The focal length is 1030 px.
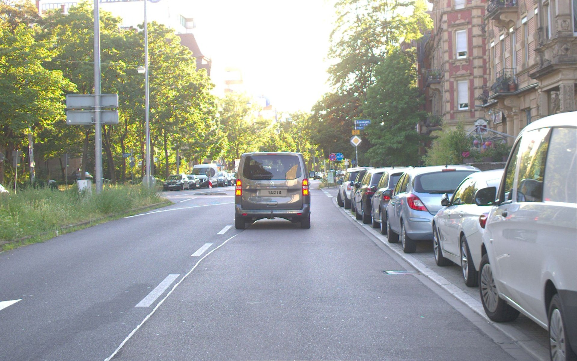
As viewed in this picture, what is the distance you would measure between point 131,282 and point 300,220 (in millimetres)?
11228

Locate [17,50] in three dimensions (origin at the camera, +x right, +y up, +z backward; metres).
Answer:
(-16.44, 7.66, -62.88)

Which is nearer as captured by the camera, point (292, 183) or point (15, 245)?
point (15, 245)

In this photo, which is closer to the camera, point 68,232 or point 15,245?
point 15,245

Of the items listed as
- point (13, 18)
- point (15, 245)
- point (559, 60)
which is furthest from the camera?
point (13, 18)

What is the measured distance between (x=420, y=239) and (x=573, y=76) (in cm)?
1670

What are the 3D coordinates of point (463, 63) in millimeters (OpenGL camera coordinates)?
(12491, 7941, -72531)

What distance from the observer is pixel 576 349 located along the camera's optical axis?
6.40 meters

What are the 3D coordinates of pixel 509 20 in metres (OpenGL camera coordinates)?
(10.28, 7.17, -47.55)

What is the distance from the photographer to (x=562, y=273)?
21.9 feet

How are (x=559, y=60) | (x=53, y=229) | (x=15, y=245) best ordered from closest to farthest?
(x=15, y=245) < (x=53, y=229) < (x=559, y=60)

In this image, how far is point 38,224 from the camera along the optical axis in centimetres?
2208

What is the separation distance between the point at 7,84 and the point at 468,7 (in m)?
31.9

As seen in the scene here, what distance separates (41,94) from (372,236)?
45.3 meters

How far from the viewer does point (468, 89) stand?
238 feet

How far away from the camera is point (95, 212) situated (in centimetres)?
2813

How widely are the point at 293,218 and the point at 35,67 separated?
139 ft

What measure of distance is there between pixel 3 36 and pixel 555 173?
59.4 meters

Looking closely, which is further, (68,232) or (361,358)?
(68,232)

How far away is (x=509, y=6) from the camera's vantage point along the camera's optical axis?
149 ft

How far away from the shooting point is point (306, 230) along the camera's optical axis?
24374mm

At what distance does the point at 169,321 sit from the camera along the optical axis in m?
10.2

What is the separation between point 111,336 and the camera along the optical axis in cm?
927
